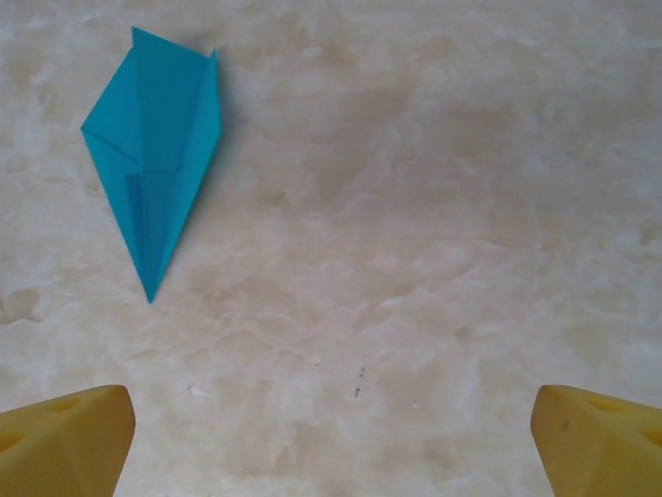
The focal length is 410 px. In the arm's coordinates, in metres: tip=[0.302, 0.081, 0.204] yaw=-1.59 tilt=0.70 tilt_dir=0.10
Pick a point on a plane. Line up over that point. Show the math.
Plane: pixel (152, 167)
Going straight down, the gripper lands at: (359, 372)
Error right in the picture ≈ -0.147 m
Error up in the picture ≈ 0.144 m
Picture right, in the arm's axes = (cos(yaw), sin(yaw)) = (cos(-1.59), sin(-1.59)) = (-0.019, -1.000)
Picture up, in the arm's axes = (-sin(yaw), cos(yaw)) = (1.000, -0.019)
Move = error right × picture right + error up × picture up = -0.147 × (-0.019, -1.000) + 0.144 × (1.000, -0.019) = (0.147, 0.144) m
Goal = tip + move = (0.302, 0.081) + (0.147, 0.144) = (0.449, 0.225) m
Distance to move = √(0.147² + 0.144²) = 0.206 m
Lined up before the move (within 0.02 m)? 0.206 ≥ 0.02, so no
